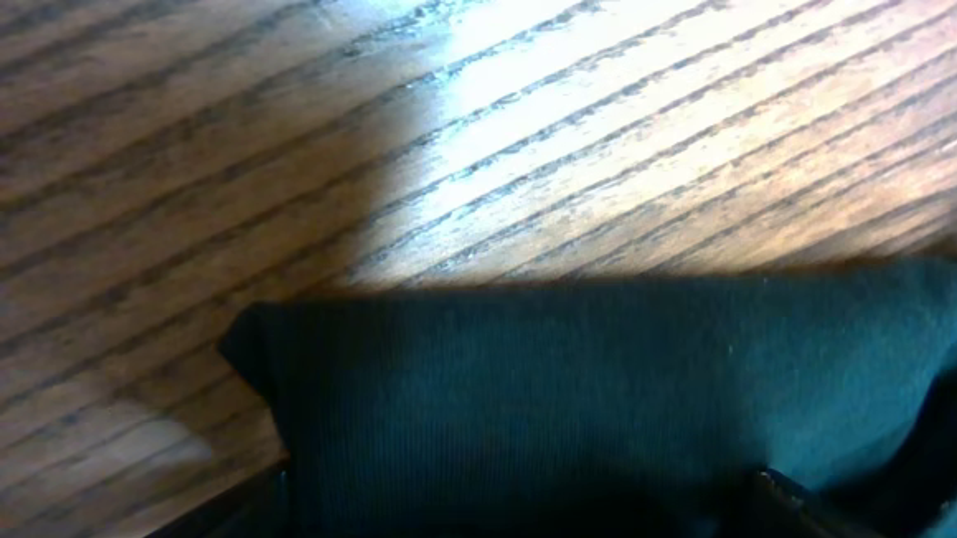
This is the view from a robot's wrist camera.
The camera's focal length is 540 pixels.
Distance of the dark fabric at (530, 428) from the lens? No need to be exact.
From where the picture was taken, the dark fabric at (530, 428) is about 3 inches away.
